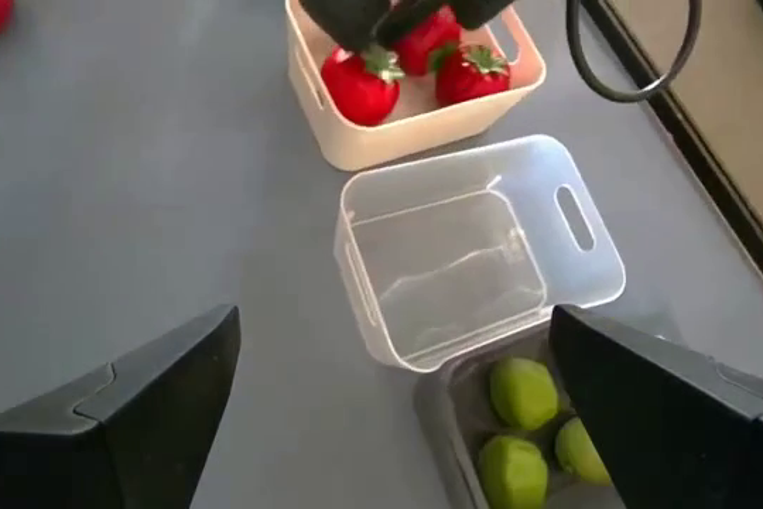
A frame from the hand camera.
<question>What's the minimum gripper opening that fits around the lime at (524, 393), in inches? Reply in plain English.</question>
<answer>The lime at (524, 393) measures 1.9 in across.</answer>
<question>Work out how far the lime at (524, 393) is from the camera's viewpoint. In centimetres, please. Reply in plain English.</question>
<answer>From the lens, the lime at (524, 393) is about 34.5 cm away.</answer>
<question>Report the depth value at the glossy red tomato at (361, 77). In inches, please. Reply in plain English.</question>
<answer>The glossy red tomato at (361, 77) lies at roughly 14.2 in from the camera.</answer>
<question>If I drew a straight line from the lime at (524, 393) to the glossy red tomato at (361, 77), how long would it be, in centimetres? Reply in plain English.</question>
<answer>The distance of the lime at (524, 393) from the glossy red tomato at (361, 77) is about 27.4 cm.</answer>
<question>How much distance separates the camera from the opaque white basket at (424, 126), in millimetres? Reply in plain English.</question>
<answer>The distance from the camera to the opaque white basket at (424, 126) is 367 mm.</answer>
